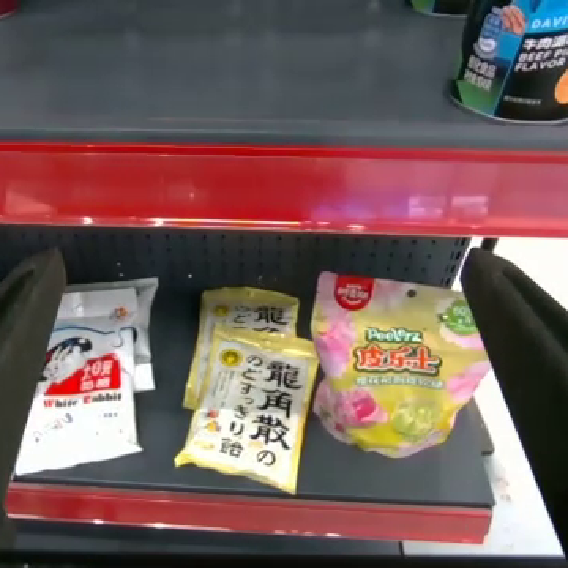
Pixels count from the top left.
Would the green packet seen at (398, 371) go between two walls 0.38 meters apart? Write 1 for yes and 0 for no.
1
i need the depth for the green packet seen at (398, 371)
0.512 meters
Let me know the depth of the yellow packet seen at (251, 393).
0.602 meters
